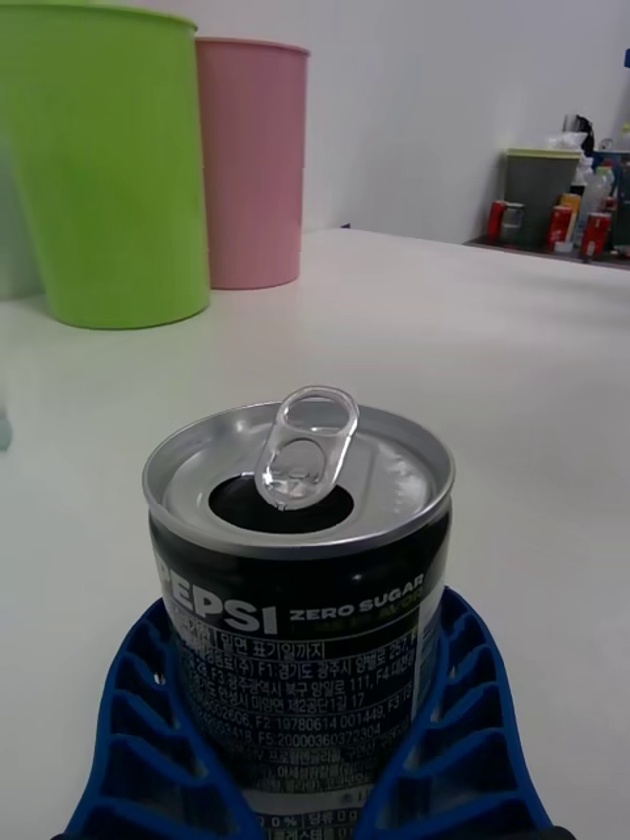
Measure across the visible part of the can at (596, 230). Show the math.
Physical span ≈ 11.5 cm
Endpoints: (590, 257), (601, 213)
Apparent span = √((601 - 590)² + (257 - 213)²) = 45 px
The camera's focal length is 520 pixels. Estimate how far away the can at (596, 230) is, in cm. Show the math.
Depth = focal length · physical span / apparent span = 520 · 11.5 / 45 = 132.9 cm
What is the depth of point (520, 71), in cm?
131.2
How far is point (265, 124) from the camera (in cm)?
48.5
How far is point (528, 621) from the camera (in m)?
0.187
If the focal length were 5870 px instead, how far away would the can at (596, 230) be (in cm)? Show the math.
Depth = focal length · physical span / apparent span = 5870 · 11.5 / 45 = 1500.1 cm
